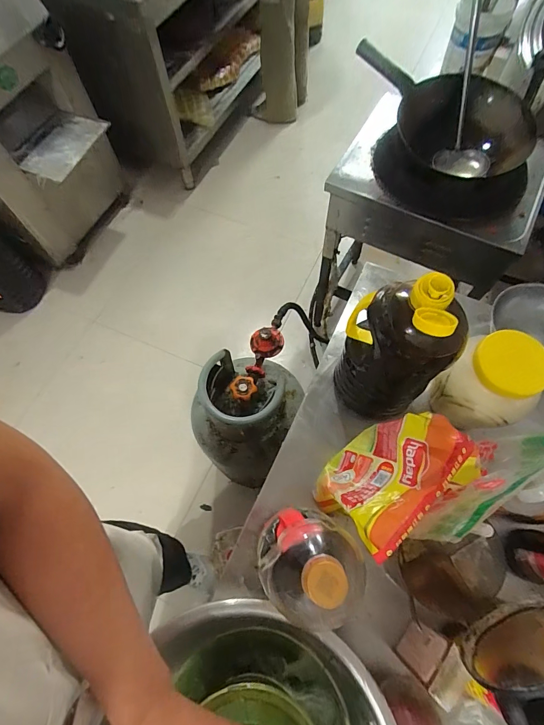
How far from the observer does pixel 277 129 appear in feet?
4.673

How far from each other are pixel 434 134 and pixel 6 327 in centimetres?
150.6

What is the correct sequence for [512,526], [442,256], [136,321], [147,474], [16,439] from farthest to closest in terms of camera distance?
[136,321], [147,474], [442,256], [512,526], [16,439]

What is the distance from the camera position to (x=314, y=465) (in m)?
0.594

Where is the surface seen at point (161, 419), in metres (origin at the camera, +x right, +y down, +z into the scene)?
(-0.425, 0.220, 1.404)

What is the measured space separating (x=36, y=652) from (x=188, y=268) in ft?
4.843

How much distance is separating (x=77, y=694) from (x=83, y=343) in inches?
51.73

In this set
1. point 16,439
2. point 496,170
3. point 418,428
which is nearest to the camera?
point 16,439

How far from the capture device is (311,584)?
0.919 feet

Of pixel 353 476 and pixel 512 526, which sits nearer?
pixel 353 476

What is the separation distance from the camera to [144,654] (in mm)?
332

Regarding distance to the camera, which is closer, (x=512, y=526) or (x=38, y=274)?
(x=512, y=526)

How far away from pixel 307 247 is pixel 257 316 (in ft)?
1.170

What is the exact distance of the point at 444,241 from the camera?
844mm

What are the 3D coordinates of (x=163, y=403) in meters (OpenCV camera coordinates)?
(-0.423, 0.161, 1.423)

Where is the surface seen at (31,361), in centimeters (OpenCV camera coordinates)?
(-90.6, -0.3, 138.3)

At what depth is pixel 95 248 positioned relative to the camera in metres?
1.474

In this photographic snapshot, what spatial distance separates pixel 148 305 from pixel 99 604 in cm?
129.5

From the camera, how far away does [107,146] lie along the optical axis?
49.89 inches

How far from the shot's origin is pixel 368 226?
90.6 centimetres

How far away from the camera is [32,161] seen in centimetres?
105.1

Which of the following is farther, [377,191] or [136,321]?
[136,321]

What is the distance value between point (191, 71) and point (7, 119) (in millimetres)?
490
